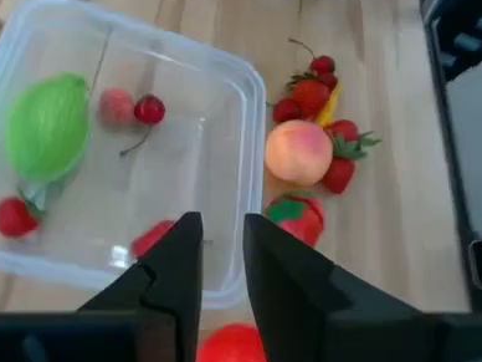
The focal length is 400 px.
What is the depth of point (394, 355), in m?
0.04
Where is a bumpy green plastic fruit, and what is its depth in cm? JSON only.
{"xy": [47, 120], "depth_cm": 23.6}
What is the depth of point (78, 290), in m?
0.25
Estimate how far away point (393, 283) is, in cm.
33.5
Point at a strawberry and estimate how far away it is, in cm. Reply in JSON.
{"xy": [287, 111], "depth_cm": 35.2}
